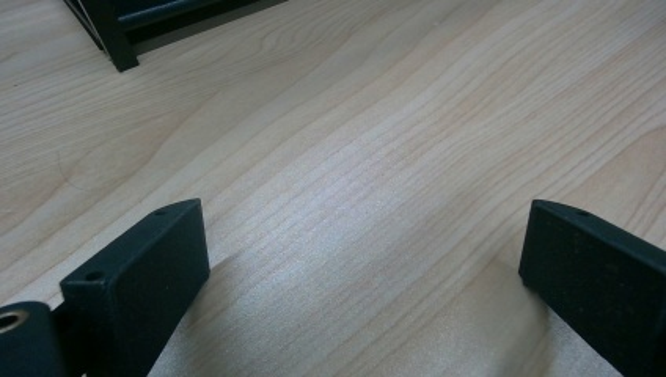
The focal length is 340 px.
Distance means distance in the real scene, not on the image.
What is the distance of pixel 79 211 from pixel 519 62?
7.75 inches

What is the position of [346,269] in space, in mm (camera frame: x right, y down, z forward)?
(4, 24, 103)

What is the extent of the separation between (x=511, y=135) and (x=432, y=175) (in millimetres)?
41

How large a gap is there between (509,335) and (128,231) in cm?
9.8

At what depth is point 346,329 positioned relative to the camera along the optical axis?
9.3 centimetres

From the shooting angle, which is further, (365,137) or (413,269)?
(365,137)

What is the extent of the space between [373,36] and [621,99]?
0.387ft

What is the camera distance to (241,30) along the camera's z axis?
0.18 meters

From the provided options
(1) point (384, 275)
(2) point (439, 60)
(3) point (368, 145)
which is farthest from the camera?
(2) point (439, 60)

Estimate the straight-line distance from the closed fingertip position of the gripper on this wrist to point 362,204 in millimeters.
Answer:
3

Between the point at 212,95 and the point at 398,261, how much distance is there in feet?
0.34

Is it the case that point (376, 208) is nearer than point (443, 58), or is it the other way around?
point (376, 208)

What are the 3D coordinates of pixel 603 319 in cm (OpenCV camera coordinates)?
(5.3, 2.6, 6.6)

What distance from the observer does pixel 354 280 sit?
0.10 meters

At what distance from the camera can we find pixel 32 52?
161 millimetres

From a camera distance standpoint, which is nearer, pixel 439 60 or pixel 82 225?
pixel 82 225

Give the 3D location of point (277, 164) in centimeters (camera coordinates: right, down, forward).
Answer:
(-2.1, -0.9, 12.6)

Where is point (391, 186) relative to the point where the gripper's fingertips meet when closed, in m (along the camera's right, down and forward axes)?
(0.011, -0.008, 0.008)

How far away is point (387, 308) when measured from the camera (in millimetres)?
96

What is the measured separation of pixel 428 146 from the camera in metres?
0.13

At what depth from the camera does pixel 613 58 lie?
6.73 inches

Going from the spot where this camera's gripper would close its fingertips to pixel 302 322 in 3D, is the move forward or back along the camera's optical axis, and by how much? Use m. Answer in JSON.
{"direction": "back", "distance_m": 0.020}

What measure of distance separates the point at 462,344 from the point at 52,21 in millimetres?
240

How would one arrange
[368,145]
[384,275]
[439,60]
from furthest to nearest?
[439,60]
[368,145]
[384,275]

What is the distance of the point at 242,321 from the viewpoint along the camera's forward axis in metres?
0.09

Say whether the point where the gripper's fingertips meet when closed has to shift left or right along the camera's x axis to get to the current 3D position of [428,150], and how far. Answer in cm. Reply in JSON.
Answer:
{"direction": "right", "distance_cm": 2.7}

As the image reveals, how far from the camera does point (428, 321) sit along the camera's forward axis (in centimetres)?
9.4
